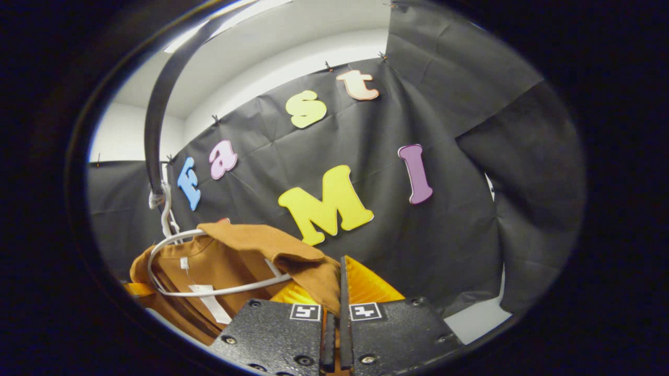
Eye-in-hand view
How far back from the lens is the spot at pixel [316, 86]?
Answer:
It's about 83.7 cm away.
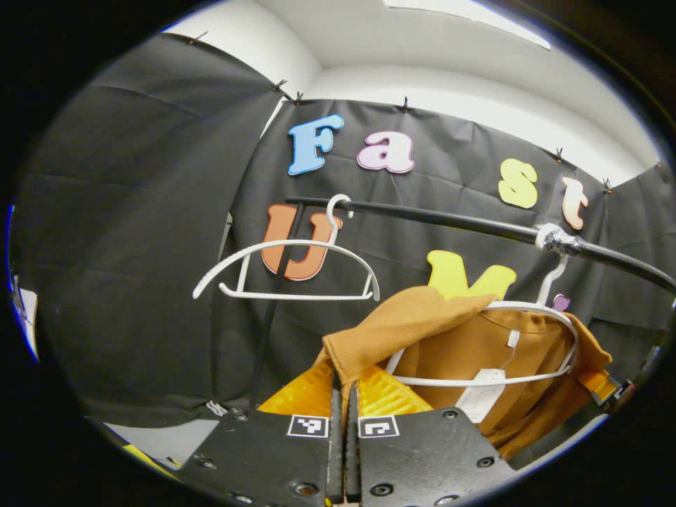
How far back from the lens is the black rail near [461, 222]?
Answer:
It's about 21.2 cm away.
